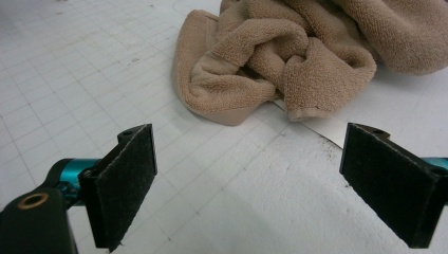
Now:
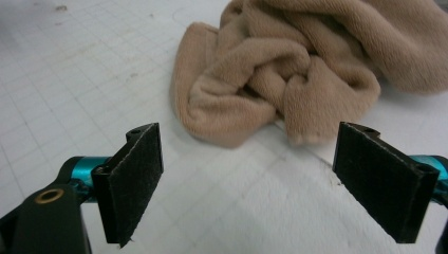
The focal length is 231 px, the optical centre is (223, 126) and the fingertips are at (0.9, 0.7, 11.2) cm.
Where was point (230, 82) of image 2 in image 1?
[231, 61]
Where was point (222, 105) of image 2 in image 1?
[223, 83]
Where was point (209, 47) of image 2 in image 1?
[209, 33]
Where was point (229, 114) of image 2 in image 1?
[230, 92]
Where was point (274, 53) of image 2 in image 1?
[273, 32]
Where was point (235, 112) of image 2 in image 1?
[236, 90]
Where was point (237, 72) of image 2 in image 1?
[237, 51]
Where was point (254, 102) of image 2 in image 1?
[254, 80]
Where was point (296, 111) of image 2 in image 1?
[295, 86]
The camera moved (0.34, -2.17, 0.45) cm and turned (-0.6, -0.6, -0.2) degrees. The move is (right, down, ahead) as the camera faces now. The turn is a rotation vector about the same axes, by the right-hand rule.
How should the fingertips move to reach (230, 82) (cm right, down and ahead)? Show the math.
Match in image 1: (231, 61)
Lens distortion: small
Without the rotation = (231, 61) rotated by (0.6, 0.6, 0.2) degrees = (234, 58)
Shift in y = 58 - 82 = -24 px
Pixels from centre = 58 - 126 = -68 px
Depth = (focal length * move down - pixels from centre * move ahead) / shift = (231 * (-2.17) - (-68) * 0.45) / (-24) = (-501.27 - (-30.6)) / (-24) = -470.67 / (-24) = 19.6 cm
Right of the camera = (x - centre x) * depth / focal length = (230 - 223) * 19.6 / 231 = 0.6 cm
Down from the camera = (y - centre y) * depth / focal length = (82 - 126) * 19.6 / 231 = -3.7 cm
Offset = (right, down, depth) - fingertips = (0.6, -3.7, 19.6) - (0.9, 0.7, 11.2) = (-0.3, -4.4, 8.4) cm
Between the fingers? no
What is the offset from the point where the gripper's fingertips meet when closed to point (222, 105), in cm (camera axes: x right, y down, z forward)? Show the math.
Match in image 1: (223, 83)
Lens distortion: small
Without the rotation = (223, 83) rotated by (0.6, 0.6, 0.2) degrees = (226, 80)
Shift in y = 80 - 105 = -25 px
Pixels from centre = 80 - 126 = -46 px
Depth = (focal length * move down - pixels from centre * move ahead) / shift = (231 * (-2.17) - (-46) * 0.45) / (-25) = (-501.27 - (-20.7)) / (-25) = -480.57 / (-25) = 19.2 cm
Right of the camera = (x - centre x) * depth / focal length = (222 - 223) * 19.2 / 231 = -0.1 cm
Down from the camera = (y - centre y) * depth / focal length = (105 - 126) * 19.2 / 231 = -1.7 cm
Offset = (right, down, depth) - fingertips = (-0.1, -1.7, 19.2) - (0.9, 0.7, 11.2) = (-1.0, -2.4, 8.0) cm
Between the fingers? no
